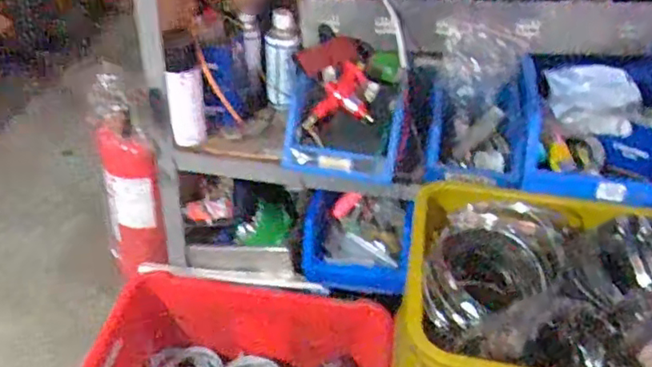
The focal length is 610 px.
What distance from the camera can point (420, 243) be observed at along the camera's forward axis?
938 mm

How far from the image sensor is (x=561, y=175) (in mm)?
1022

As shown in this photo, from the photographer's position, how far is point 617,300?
2.836ft

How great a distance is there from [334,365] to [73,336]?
37.54 inches

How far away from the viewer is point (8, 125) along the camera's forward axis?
193.4 cm

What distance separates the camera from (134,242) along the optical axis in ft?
4.508

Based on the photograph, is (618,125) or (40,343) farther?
(40,343)

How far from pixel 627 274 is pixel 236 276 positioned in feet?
2.644

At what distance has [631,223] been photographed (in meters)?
0.909

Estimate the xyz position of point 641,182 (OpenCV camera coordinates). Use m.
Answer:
(0.546, -0.002, 1.058)

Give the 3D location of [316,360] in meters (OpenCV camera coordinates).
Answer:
(-0.020, 0.384, 1.325)

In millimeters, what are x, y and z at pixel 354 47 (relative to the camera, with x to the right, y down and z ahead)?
(56, -269, 1210)

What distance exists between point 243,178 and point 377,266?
339 mm

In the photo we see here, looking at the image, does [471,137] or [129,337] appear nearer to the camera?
[471,137]

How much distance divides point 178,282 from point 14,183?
0.852 meters

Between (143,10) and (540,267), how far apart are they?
76.4 centimetres

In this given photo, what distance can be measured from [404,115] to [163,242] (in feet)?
1.995

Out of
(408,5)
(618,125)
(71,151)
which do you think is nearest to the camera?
(618,125)

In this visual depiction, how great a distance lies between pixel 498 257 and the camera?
3.094 feet

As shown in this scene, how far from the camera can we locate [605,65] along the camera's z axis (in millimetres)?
1132

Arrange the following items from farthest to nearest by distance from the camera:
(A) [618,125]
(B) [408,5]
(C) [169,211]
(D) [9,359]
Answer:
(D) [9,359], (C) [169,211], (B) [408,5], (A) [618,125]

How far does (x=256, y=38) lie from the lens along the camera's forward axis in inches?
49.38
